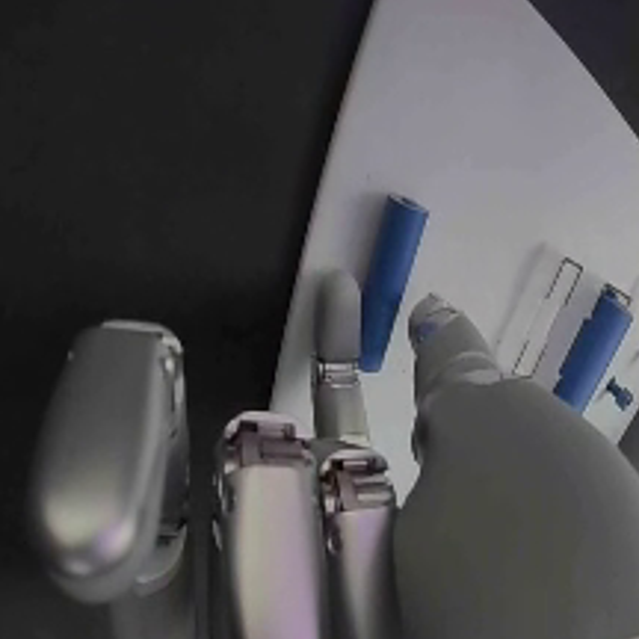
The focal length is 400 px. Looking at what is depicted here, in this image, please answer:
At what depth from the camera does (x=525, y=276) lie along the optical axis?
0.564ft

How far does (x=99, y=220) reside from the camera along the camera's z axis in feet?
0.35

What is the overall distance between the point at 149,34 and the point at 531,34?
128mm

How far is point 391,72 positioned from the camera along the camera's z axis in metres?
0.12

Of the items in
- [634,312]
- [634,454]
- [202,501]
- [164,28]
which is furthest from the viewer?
[634,454]

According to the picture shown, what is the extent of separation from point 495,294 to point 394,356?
5.4 centimetres

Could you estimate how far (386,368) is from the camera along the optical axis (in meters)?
0.16

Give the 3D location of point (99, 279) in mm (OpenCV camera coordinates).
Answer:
(-67, -11, 114)

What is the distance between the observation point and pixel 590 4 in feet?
0.41

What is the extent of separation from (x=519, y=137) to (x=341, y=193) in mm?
77

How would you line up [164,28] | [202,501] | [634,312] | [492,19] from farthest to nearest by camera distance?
[634,312] > [202,501] > [492,19] > [164,28]

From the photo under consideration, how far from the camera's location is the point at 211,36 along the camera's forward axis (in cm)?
9.9

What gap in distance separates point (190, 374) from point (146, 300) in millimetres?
26

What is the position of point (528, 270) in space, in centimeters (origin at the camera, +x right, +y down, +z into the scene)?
(9.8, -2.1, 17.1)

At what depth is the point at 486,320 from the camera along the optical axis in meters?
0.17

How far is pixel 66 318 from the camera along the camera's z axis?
113 mm

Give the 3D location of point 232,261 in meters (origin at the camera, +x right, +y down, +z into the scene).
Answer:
(-0.028, -0.015, 0.127)

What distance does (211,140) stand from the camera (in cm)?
11.0

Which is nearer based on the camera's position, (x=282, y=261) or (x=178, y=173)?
(x=178, y=173)

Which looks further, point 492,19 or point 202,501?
point 202,501

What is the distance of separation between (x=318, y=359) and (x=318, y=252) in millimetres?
28

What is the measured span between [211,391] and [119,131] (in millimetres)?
76
